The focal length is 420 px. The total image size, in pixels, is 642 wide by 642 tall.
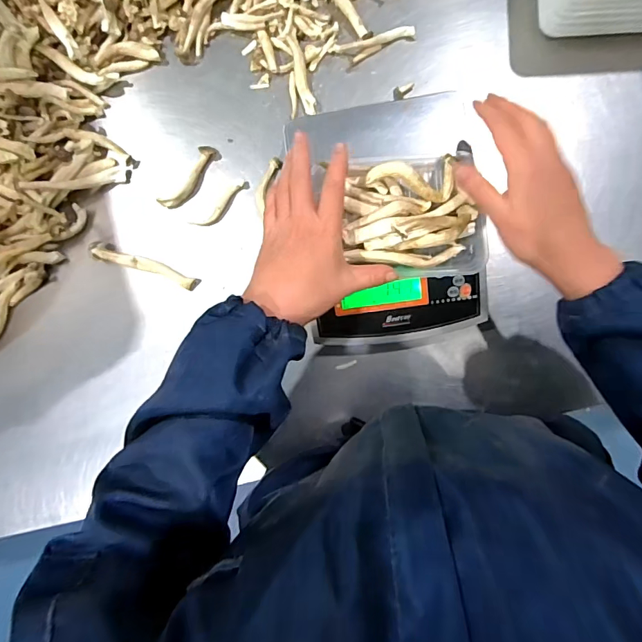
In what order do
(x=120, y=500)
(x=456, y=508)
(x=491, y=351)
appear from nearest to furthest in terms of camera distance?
(x=456, y=508) → (x=120, y=500) → (x=491, y=351)

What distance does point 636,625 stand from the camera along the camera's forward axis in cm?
15.9

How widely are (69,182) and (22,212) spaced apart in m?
0.06

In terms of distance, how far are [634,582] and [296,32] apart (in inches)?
22.71

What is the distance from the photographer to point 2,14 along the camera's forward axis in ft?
1.64

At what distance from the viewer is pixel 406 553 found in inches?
7.76

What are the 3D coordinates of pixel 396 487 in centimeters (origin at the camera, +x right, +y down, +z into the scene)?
(3.9, 8.4, 22.3)

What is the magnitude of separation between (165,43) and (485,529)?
61.1 cm

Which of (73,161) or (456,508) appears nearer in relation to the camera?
(456,508)

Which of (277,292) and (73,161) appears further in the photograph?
(73,161)

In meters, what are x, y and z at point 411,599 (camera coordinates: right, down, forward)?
(0.038, 0.115, 0.185)

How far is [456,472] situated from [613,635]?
8.2 cm

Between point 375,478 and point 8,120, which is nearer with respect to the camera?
point 375,478

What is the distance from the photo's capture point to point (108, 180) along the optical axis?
51.5 centimetres

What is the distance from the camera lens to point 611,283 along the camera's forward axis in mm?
294

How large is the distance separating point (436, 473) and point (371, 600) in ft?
0.22

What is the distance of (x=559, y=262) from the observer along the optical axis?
11.74 inches

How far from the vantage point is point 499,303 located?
0.48 m

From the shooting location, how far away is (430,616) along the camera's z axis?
181 millimetres

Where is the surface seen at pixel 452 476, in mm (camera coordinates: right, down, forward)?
(68, 78, 221)

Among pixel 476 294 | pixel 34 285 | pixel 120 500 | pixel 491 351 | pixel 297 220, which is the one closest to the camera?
pixel 120 500

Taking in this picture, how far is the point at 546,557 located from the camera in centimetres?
18.3

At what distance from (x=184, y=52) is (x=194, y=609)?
0.55 meters
